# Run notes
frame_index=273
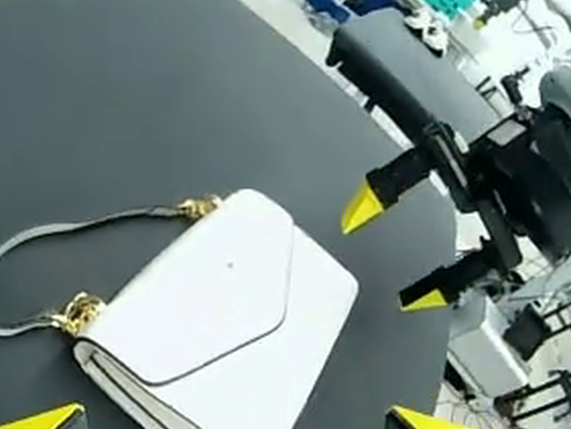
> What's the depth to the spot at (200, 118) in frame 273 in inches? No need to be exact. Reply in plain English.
Around 19 in.
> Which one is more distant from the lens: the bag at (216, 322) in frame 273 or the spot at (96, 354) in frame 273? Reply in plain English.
Probably the bag at (216, 322) in frame 273.
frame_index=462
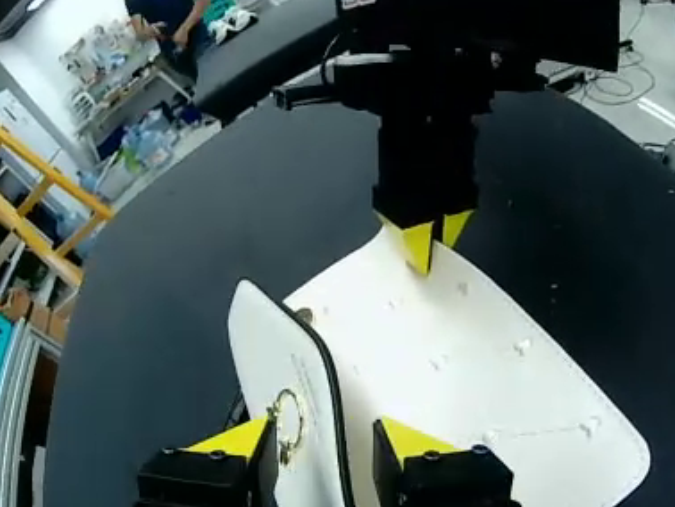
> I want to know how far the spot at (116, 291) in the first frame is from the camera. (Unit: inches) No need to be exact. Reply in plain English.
11 in or so.
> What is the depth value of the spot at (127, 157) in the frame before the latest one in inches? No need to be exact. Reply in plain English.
That's 15 in.
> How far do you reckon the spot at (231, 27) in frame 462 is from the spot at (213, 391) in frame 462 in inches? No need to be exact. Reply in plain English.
I'd say 76 in.
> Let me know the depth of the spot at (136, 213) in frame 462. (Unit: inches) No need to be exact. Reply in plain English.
Somewhere near 24 in.
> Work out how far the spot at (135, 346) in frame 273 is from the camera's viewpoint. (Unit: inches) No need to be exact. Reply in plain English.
I'd estimate 9 in.
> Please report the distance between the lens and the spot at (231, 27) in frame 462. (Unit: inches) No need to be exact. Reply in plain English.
Roughly 65 in from the viewpoint.
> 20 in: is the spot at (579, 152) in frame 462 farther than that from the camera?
No.
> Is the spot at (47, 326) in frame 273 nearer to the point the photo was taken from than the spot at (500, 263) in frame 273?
Yes.
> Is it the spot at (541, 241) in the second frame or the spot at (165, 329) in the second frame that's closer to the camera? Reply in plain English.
The spot at (541, 241) in the second frame is the nearer one.
